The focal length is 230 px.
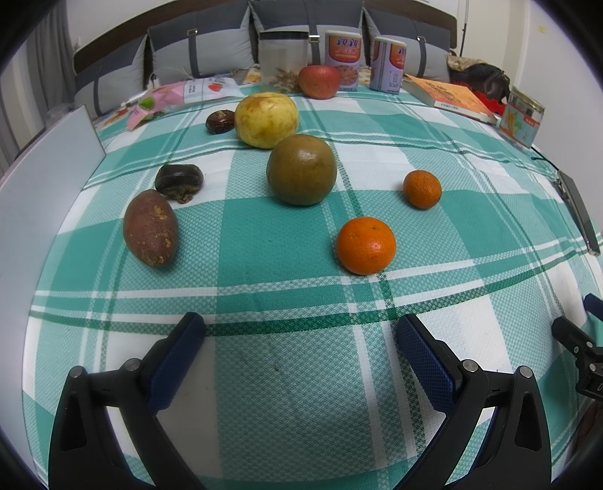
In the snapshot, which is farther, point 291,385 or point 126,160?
point 126,160

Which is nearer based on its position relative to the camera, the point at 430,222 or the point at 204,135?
the point at 430,222

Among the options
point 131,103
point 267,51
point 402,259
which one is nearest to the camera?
point 402,259

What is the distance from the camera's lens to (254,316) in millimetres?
113

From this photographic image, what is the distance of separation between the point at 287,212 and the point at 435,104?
40.2 centimetres

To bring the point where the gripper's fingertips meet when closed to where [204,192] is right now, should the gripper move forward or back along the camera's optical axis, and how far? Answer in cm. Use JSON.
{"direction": "forward", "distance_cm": 4.2}

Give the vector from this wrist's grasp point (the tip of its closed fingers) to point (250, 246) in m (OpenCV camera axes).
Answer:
(-0.029, -0.037, 0.010)

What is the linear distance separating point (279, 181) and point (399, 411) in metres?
0.144

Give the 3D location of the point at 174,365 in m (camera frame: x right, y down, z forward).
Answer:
(-0.048, 0.045, 0.073)

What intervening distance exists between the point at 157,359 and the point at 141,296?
71 mm

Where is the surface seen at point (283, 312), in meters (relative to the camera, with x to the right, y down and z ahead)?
(-0.008, 0.032, 0.115)

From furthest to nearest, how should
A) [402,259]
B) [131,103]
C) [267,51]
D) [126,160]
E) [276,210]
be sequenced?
[131,103]
[267,51]
[126,160]
[276,210]
[402,259]

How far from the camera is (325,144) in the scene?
0.456 ft

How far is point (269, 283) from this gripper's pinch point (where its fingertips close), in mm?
23

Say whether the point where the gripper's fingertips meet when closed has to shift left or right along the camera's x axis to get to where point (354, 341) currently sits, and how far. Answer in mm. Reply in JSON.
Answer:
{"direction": "right", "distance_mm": 27}

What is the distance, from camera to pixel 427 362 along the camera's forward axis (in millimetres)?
73

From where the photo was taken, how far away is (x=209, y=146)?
21.9 centimetres

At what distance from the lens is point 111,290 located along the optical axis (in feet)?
0.394

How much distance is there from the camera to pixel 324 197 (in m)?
0.154

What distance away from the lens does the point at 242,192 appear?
171 mm

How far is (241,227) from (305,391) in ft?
0.346

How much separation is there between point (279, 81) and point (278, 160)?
306 millimetres

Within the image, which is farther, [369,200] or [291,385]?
[369,200]

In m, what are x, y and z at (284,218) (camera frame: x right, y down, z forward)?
(-0.009, -0.021, 0.153)

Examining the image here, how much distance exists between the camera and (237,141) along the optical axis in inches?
8.79

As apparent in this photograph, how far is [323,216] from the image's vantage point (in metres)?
0.154

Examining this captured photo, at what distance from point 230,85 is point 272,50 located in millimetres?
110
